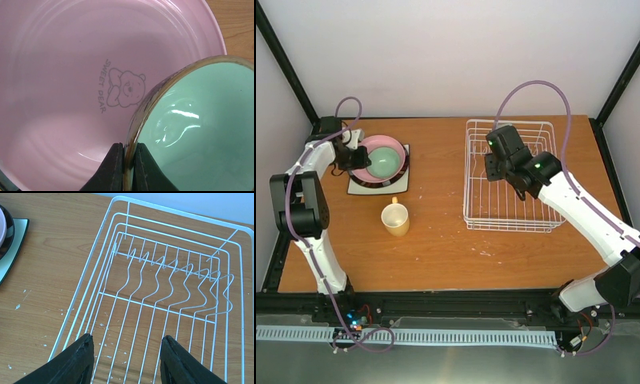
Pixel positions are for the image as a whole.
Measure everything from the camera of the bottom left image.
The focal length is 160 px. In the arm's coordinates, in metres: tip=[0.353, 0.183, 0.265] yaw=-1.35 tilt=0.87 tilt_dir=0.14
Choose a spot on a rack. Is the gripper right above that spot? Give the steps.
Rack: at (167, 266)
Where the gripper would land: (119, 347)
Error right in the image ≈ 0.120 m
Error up in the image ≈ 0.197 m
Image right, in the arm's axes = (cos(yaw), sin(yaw)) = (cos(-1.35), sin(-1.35)) = (0.219, -0.976)
Image up, in the arm's axes = (-sin(yaw), cos(yaw)) = (0.976, 0.219)
Move = error right × image right + error up × image up = 0.120 × (0.219, -0.976) + 0.197 × (0.976, 0.219) = (0.219, -0.074) m
New position = tip + move = (0.353, 0.183) + (0.219, -0.074) = (0.572, 0.109) m
Length of the move = √(0.219² + (-0.074)²) = 0.231 m
Lined up (within 0.02 m)? 0.231 ≥ 0.02, so no
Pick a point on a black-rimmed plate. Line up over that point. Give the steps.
Black-rimmed plate: at (9, 231)
Where the gripper would land: (119, 347)
Error right in the image ≈ -0.258 m
Error up in the image ≈ 0.247 m
Image right, in the arm's axes = (cos(yaw), sin(yaw)) = (cos(-1.35), sin(-1.35)) = (0.219, -0.976)
Image up, in the arm's axes = (-sin(yaw), cos(yaw)) = (0.976, 0.219)
Move = error right × image right + error up × image up = -0.258 × (0.219, -0.976) + 0.247 × (0.976, 0.219) = (0.185, 0.306) m
New position = tip + move = (0.353, 0.183) + (0.185, 0.306) = (0.538, 0.489) m
Length of the move = √(0.185² + 0.306²) = 0.358 m
Lined up before moving (within 0.02 m)? 0.358 ≥ 0.02, so no
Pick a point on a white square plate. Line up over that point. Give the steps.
White square plate: at (10, 259)
Where the gripper would land: (119, 347)
Error right in the image ≈ -0.265 m
Error up in the image ≈ 0.196 m
Image right, in the arm's axes = (cos(yaw), sin(yaw)) = (cos(-1.35), sin(-1.35)) = (0.219, -0.976)
Image up, in the arm's axes = (-sin(yaw), cos(yaw)) = (0.976, 0.219)
Move = error right × image right + error up × image up = -0.265 × (0.219, -0.976) + 0.196 × (0.976, 0.219) = (0.133, 0.302) m
New position = tip + move = (0.353, 0.183) + (0.133, 0.302) = (0.486, 0.485) m
Length of the move = √(0.133² + 0.302²) = 0.330 m
Lined up before moving (within 0.02 m)? 0.330 ≥ 0.02, so no
